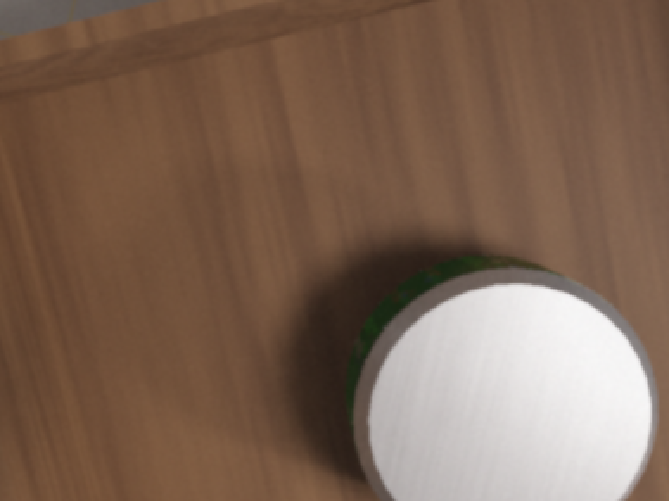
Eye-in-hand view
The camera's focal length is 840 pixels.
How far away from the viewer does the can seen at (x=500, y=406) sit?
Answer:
23.6 cm
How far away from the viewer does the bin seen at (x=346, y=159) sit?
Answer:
25.9 cm
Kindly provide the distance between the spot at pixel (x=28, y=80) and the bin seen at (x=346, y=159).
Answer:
9.6 cm
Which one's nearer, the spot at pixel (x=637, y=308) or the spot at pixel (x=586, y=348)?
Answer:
The spot at pixel (x=586, y=348)
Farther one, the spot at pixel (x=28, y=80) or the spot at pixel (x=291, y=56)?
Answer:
The spot at pixel (x=291, y=56)
